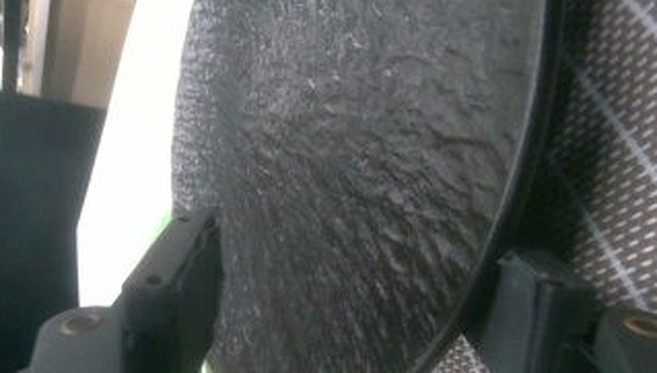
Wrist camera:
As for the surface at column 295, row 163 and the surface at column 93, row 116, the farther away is the surface at column 93, row 116.
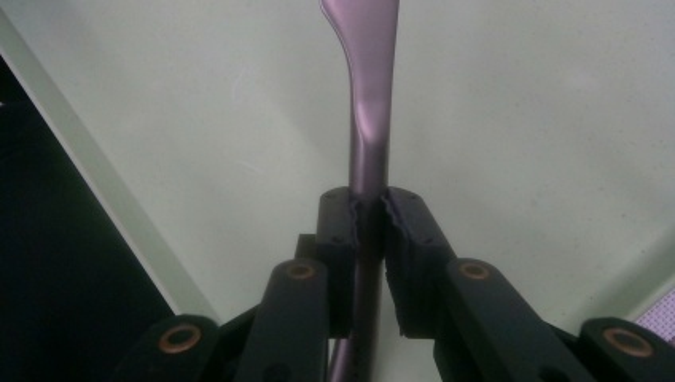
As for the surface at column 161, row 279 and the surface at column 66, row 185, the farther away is the surface at column 66, row 185.
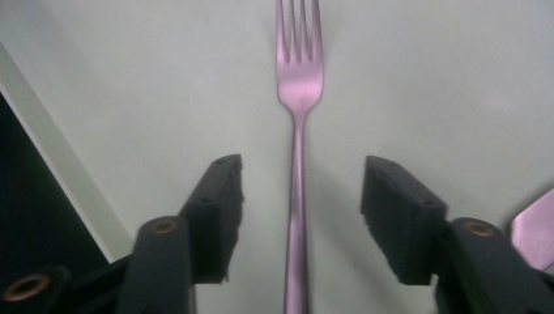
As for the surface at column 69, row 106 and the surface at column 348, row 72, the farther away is the surface at column 69, row 106.
